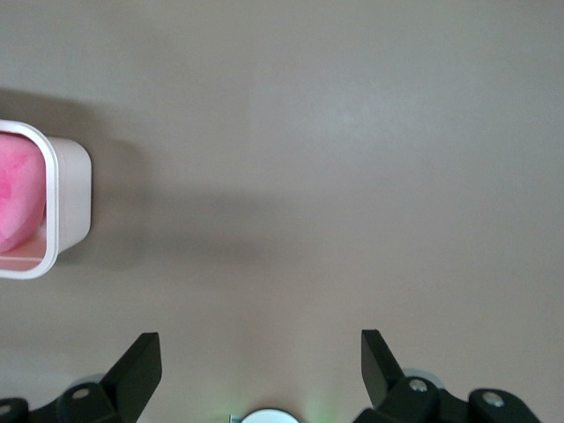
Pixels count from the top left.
(1) i need the depth for the toy
Solution: Roughly 49.9 centimetres
